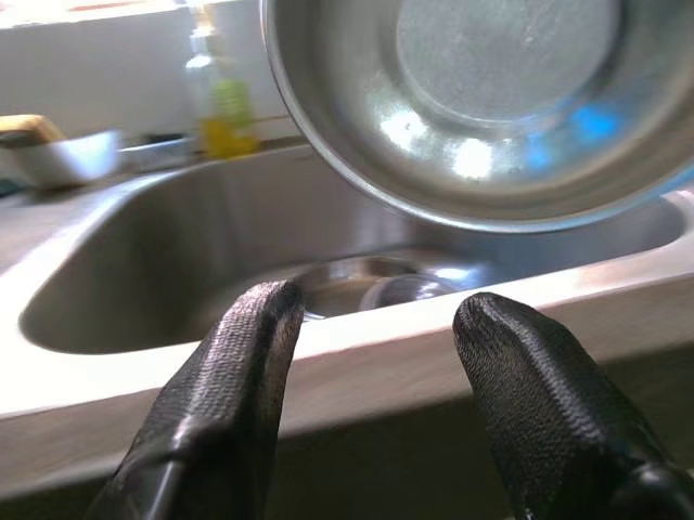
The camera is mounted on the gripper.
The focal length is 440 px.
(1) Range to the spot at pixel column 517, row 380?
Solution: 7.4 cm
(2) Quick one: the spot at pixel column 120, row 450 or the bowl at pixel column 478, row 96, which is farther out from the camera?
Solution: the bowl at pixel column 478, row 96
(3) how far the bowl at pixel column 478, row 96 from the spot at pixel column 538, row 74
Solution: 2.4 cm
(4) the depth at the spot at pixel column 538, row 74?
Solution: 17.8 cm
